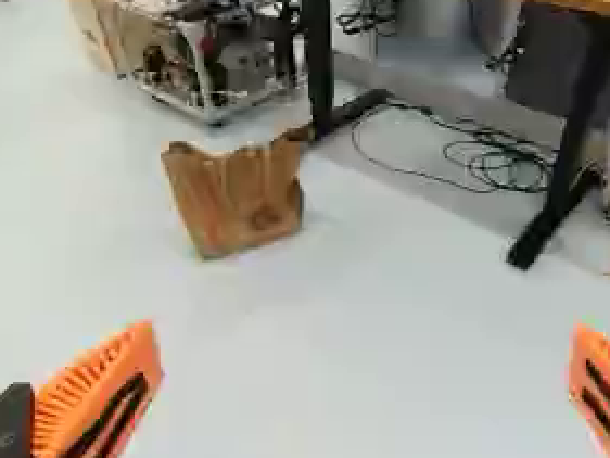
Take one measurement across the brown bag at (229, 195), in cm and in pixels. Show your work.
True size ~ 32.4 cm
Opposite edges: (174, 202), (300, 187)
Apparent size = sqrt((300 - 174)**2 + (202 - 187)**2) = 127 px
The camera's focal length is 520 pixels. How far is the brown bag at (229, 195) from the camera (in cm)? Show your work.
Distance from the camera = focal length * true size / apparent size = 520 * 32.4 / 127 = 132.7 cm
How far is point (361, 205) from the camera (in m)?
1.583
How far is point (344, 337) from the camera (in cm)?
120.4
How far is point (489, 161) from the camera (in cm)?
176.1
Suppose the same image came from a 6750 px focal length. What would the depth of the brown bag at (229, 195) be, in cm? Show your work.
Distance from the camera = focal length * true size / apparent size = 6750 * 32.4 / 127 = 1722.0 cm
